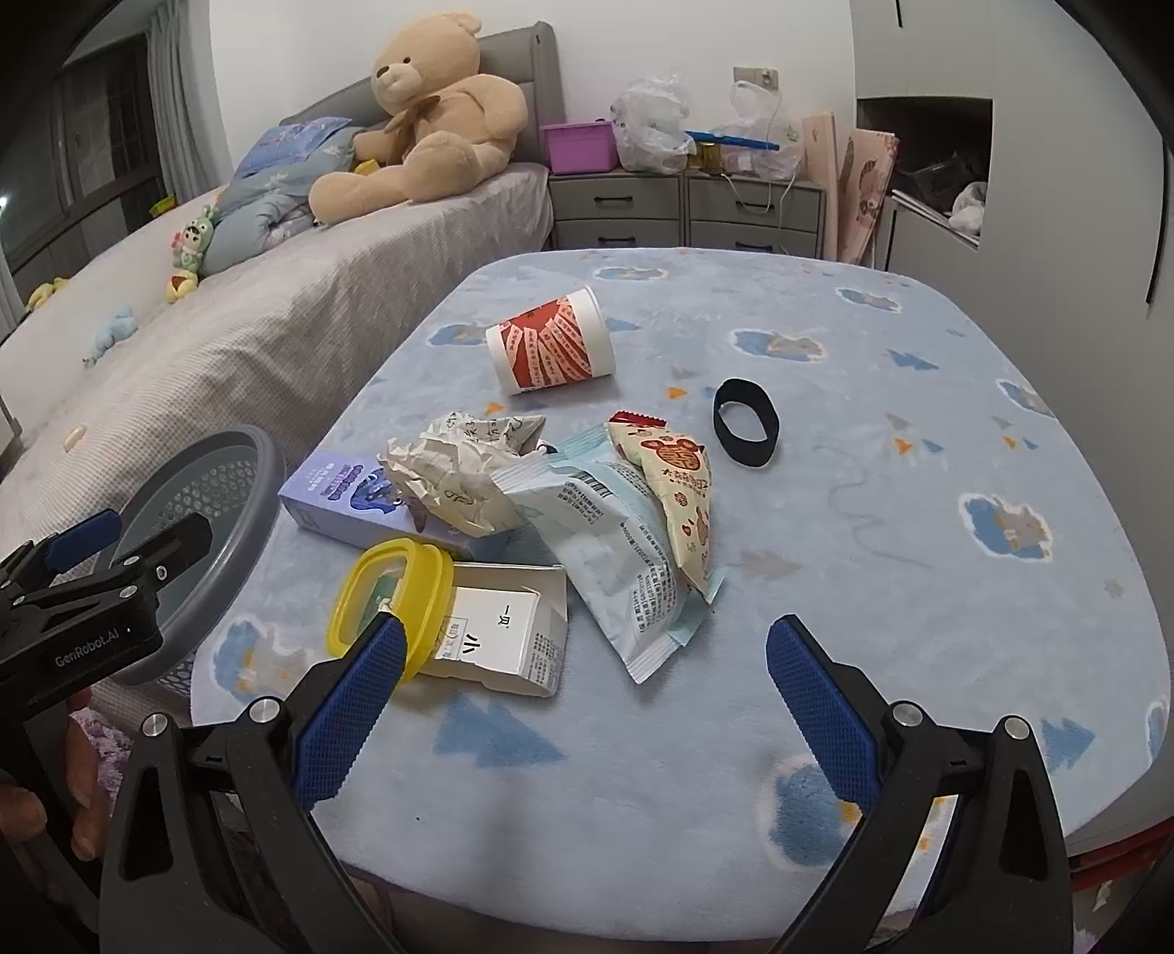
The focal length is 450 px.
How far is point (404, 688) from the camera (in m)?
0.182
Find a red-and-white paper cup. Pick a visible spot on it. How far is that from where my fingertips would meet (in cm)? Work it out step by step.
Where the fingertips would meet: at (591, 616), depth ≈ 12.9 cm
Red-and-white paper cup: at (560, 343), depth ≈ 29.2 cm
Ahead = object depth − fingertip depth = 29.2 − 12.9 = 16.3 cm
Right of the fingertips ≈ -2.0 cm
Down from the fingertips ≈ -13.7 cm
Distance = √(ahead² + right² + down²) = √(16.3² + (-2.0)² + (-13.7)²) = 21.4 cm
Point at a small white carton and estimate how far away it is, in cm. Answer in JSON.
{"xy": [503, 630], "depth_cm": 17.2}
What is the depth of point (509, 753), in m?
0.161
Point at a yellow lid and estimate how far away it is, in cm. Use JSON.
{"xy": [405, 574], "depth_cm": 17.5}
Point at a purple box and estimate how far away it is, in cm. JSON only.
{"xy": [344, 498], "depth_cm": 22.7}
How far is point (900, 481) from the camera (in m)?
0.238
